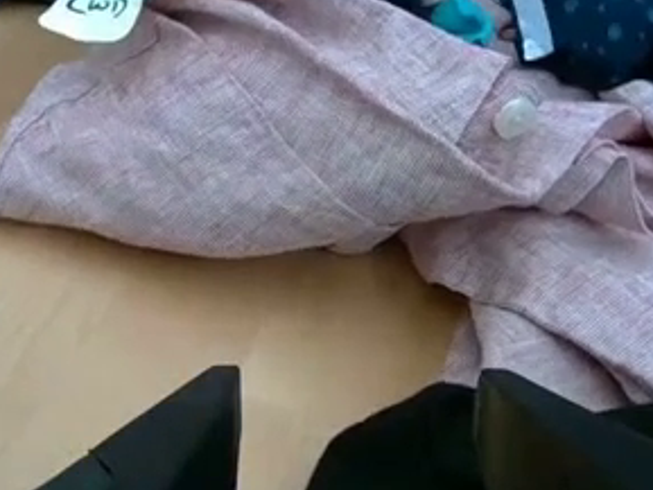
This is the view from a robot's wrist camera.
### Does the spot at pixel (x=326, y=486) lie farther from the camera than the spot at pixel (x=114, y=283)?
No

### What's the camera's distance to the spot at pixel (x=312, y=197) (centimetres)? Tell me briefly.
About 22.0 cm.

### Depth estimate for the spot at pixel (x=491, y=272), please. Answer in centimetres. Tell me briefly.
About 23.1 cm.

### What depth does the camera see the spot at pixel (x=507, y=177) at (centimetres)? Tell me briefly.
The camera is 22.2 cm from the spot at pixel (x=507, y=177).

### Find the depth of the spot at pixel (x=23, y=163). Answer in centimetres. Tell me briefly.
Maybe 24.2 cm.

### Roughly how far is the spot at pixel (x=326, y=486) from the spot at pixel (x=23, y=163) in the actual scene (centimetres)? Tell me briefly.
Best guess: 14.9 cm.

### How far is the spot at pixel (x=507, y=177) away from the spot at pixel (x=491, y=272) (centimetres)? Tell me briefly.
3.0 cm or so.

